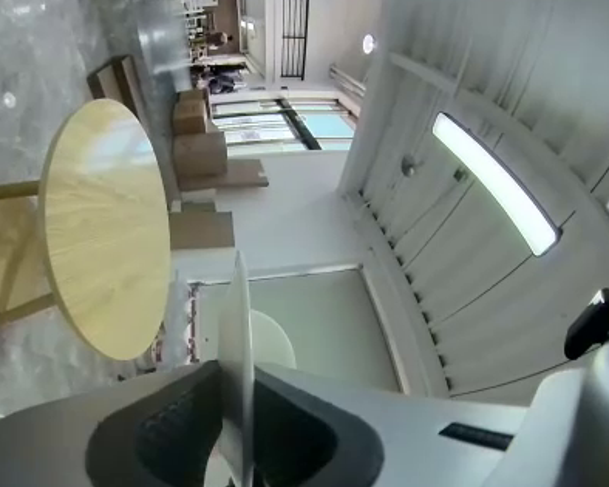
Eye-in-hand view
Between the spot at pixel (173,108) and the table at (101,224), the object deeper in the scene is the spot at pixel (173,108).
The camera sees the spot at pixel (204,241) at a depth of 2.6 m.
Comparing the spot at pixel (297,286) with the spot at pixel (345,152), the nearer to the camera is the spot at pixel (297,286).
The camera is separated from the spot at pixel (289,336) by 2.4 m.
The estimated distance from the spot at pixel (300,303) to the table at (101,224) is 2.5 m.
Seen from the camera, the spot at pixel (300,303) lies at a depth of 2.6 m.
